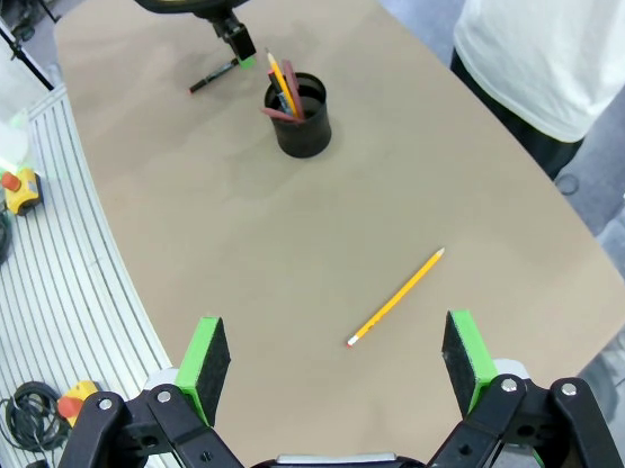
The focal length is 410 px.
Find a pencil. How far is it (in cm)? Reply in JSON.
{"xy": [396, 295], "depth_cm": 51.3}
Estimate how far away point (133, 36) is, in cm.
72.5
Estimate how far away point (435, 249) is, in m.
0.537
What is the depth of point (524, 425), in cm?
8.5
